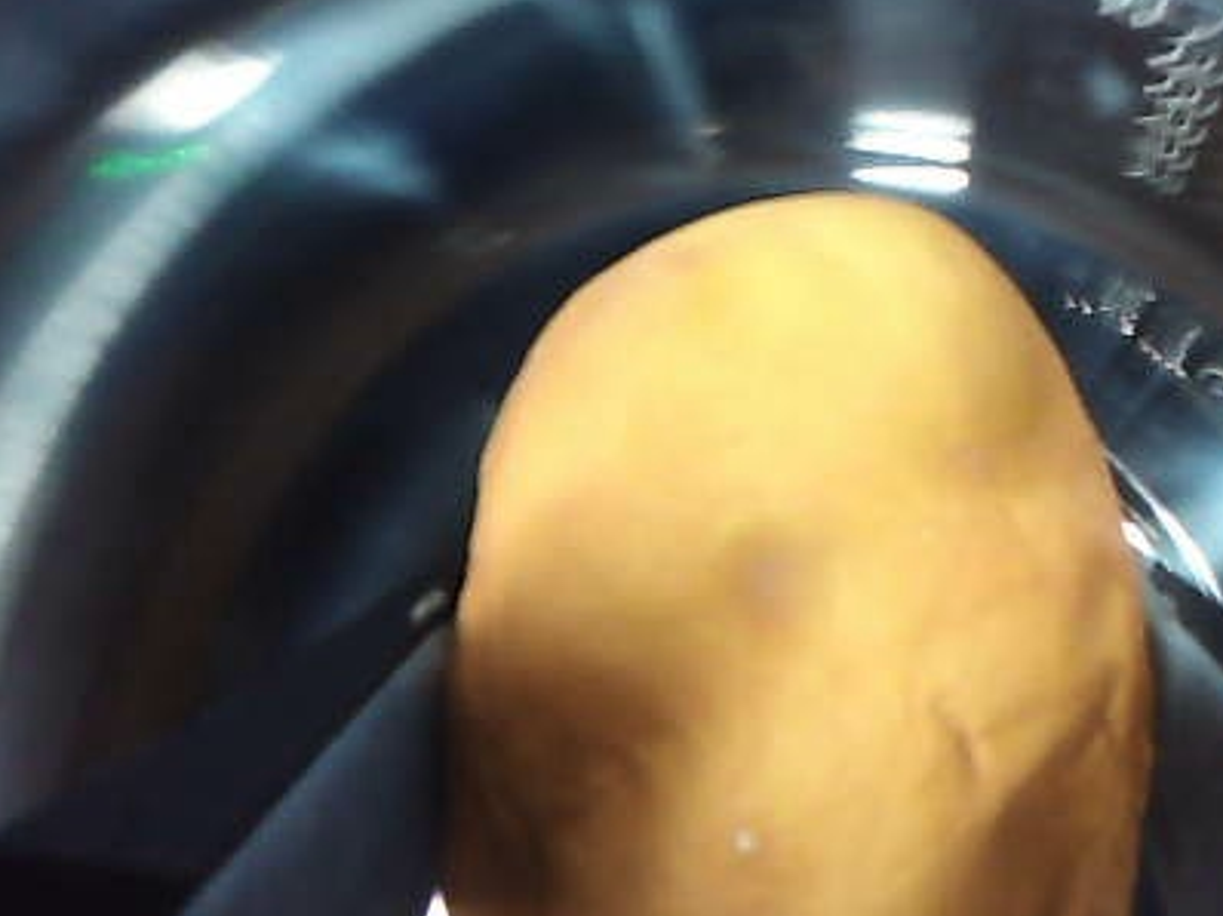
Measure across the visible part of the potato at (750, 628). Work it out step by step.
Physical size ≈ 5.3 cm
Edges: (459, 628), (1141, 628)
Size in pixels = 1141 − 459 = 682 px
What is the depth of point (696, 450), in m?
0.10
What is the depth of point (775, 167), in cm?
19.8
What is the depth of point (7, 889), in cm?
6.6
